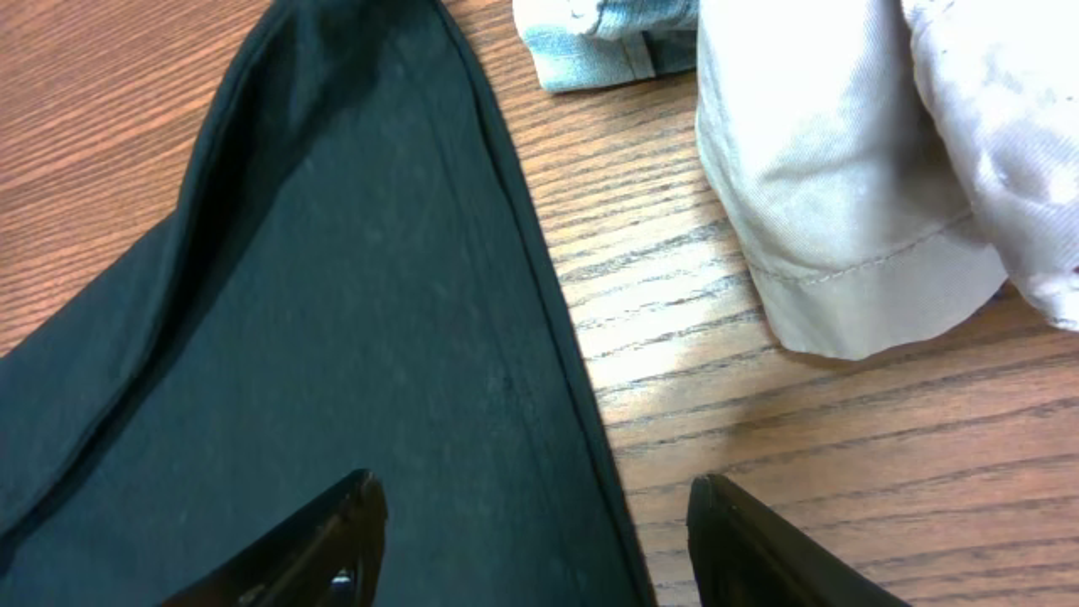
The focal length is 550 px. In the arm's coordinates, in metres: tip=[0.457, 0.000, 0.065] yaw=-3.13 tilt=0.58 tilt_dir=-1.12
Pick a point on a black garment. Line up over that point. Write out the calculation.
Black garment: pixel (324, 331)
Spot straight below the gripper: (601, 439)
Gap right in the picture ≈ -0.102 m
Gap up in the picture ≈ 0.033 m
Picture right, in the arm's axes = (cos(yaw), sin(yaw)) = (cos(-3.13), sin(-3.13)) = (-1.000, -0.012)
Picture up, in the arm's axes = (-sin(yaw), cos(yaw)) = (0.012, -1.000)
Move = gap right × picture right + gap up × picture up = -0.102 × (-1.000, -0.012) + 0.033 × (0.012, -1.000) = (0.102, -0.032) m
Goal = tip + move = (0.457, 0.000) + (0.102, -0.032) = (0.559, -0.032) m
Distance to move = √(0.102² + (-0.032)²) = 0.107 m
Already lined up (within 0.02 m)? 0.107 ≥ 0.02, so no
